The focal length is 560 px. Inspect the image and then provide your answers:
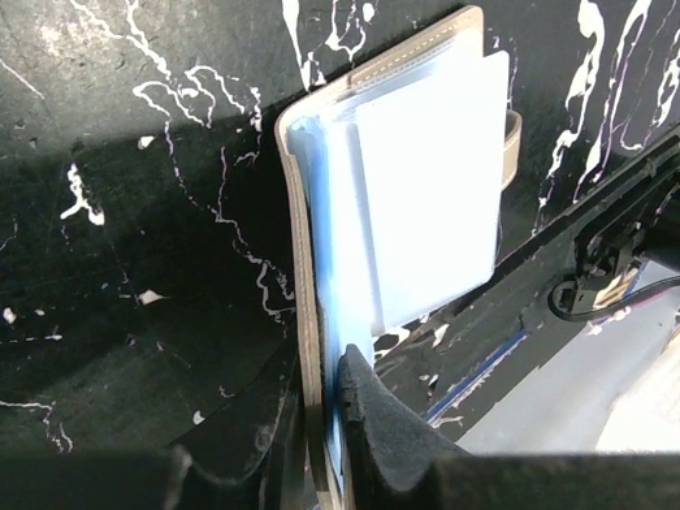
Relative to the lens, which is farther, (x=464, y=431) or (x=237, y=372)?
(x=464, y=431)

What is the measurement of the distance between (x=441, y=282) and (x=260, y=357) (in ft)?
0.239

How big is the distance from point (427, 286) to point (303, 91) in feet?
0.287

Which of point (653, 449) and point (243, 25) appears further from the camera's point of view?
point (653, 449)

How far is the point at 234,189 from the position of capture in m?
0.154

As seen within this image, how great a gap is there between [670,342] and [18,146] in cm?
81.8

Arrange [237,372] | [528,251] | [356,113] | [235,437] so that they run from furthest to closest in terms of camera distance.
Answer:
[528,251] > [237,372] > [356,113] > [235,437]

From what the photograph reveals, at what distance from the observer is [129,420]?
6.49 inches

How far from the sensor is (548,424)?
1.703 ft

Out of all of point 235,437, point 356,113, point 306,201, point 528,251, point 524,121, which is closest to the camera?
point 235,437

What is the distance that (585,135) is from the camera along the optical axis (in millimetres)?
289

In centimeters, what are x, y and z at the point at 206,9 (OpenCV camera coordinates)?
(-3.0, -5.4, 12.7)

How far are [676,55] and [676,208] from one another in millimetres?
107

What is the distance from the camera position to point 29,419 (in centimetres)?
14.1

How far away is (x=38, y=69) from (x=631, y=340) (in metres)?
0.612

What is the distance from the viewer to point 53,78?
0.112 meters

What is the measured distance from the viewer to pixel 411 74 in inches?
6.79

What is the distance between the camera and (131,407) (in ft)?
0.534

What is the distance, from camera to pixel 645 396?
0.702m

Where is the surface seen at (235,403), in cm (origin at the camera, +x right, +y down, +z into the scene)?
(-1.8, 2.6, 9.8)

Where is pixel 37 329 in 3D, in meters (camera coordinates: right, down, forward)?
(-0.073, 0.018, 0.132)

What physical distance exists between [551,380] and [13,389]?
1.363ft
